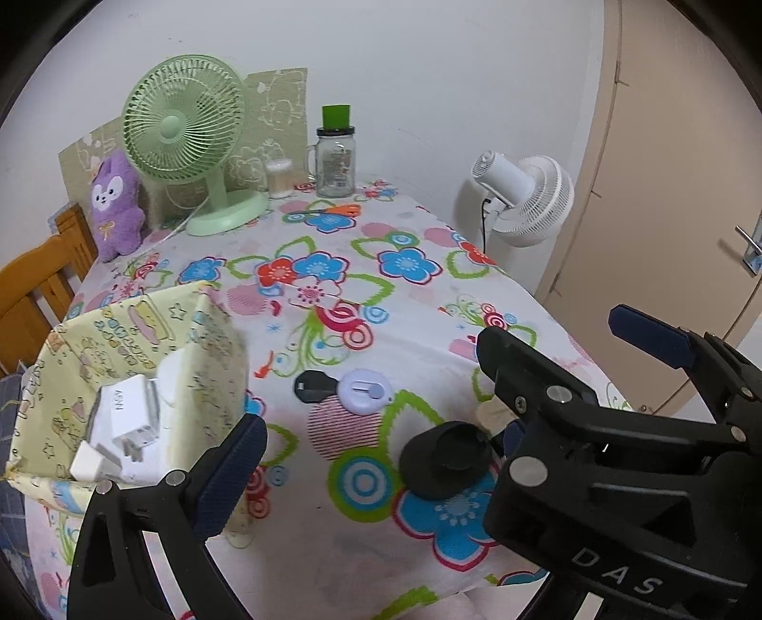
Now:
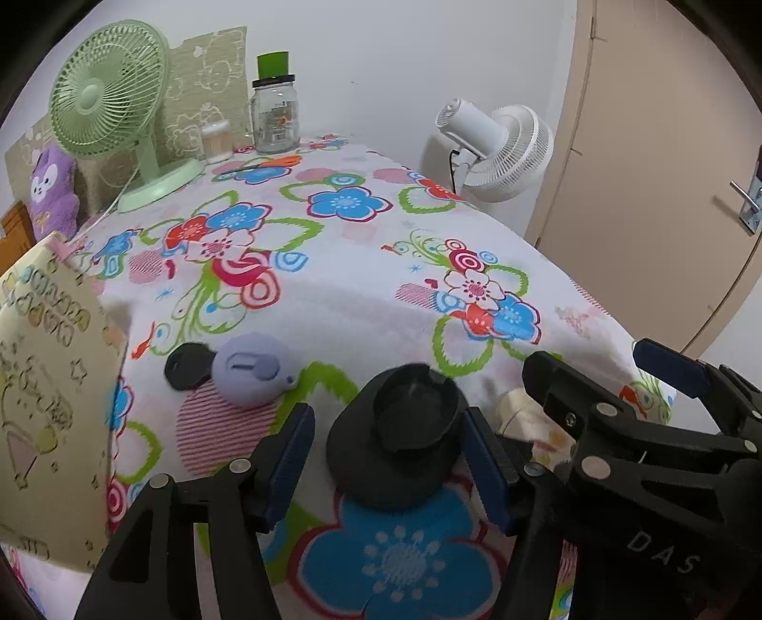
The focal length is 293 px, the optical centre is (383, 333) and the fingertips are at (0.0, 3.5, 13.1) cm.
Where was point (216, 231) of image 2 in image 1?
[305, 277]
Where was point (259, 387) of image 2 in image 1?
[372, 403]
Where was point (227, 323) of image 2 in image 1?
[336, 358]
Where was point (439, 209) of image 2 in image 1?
[477, 274]
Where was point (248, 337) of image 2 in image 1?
[362, 372]
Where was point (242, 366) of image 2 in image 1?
[360, 390]
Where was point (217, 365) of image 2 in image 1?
[342, 388]
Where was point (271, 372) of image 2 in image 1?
[379, 394]
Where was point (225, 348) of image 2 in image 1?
[346, 377]
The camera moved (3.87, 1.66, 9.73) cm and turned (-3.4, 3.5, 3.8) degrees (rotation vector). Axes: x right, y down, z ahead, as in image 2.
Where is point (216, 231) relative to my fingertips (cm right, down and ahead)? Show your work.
Same point in image 1: (305, 277)
Lens distortion: too large to triangulate
Estimated depth: about 23.1 cm
Right of the camera: about -15.7 cm
Down from the camera: about -9.6 cm
From the fingertips = (right, down, depth) - fingertips = (-15.7, -9.6, 23.1) - (0.0, 3.5, 13.1) = (-15.7, -13.1, 10.0) cm
Is that point where the fingertips would close? no
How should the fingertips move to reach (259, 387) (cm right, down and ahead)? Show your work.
Same point in image 1: (372, 403)
Lens distortion: too large to triangulate
Estimated depth: about 12.6 cm
Right of the camera: about -5.8 cm
Down from the camera: about 2.5 cm
From the fingertips = (right, down, depth) - fingertips = (-5.8, 2.5, 12.6) - (0.0, 3.5, 13.1) = (-5.8, -1.0, -0.5) cm
Is that point where the fingertips would close? no
